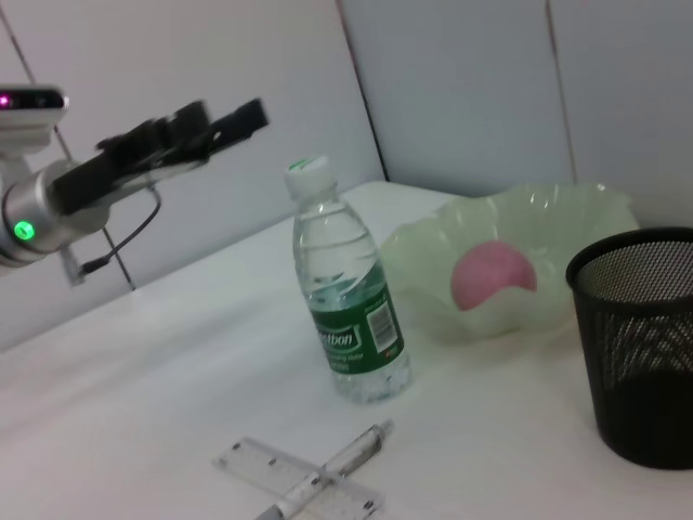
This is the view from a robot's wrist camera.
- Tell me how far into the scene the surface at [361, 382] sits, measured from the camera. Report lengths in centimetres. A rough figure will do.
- 47 cm
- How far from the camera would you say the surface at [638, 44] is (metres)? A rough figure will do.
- 0.53 m
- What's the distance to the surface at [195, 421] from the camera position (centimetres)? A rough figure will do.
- 52 cm
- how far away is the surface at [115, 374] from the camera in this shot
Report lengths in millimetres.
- 643 mm
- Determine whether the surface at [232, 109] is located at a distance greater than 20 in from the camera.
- yes
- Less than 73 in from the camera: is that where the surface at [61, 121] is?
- yes
